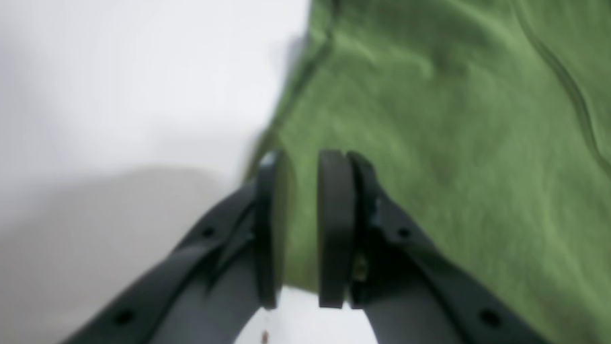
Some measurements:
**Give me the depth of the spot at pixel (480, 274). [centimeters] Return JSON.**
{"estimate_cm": 14.0}

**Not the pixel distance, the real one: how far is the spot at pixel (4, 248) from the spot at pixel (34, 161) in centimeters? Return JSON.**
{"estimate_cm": 3.3}

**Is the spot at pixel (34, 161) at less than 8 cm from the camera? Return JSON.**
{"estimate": false}

